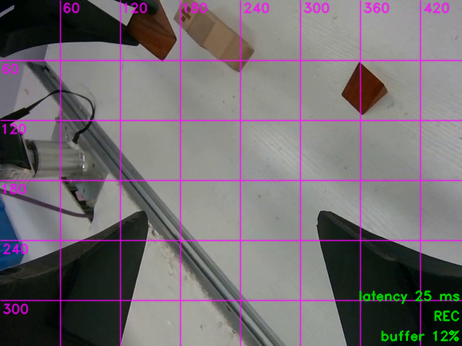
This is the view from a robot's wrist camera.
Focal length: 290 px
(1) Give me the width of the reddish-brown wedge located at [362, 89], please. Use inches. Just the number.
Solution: 1.2
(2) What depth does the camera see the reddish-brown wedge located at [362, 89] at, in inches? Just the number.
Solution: 9.6
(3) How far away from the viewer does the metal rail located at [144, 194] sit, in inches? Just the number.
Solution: 17.3
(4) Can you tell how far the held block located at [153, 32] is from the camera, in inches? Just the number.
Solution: 10.4
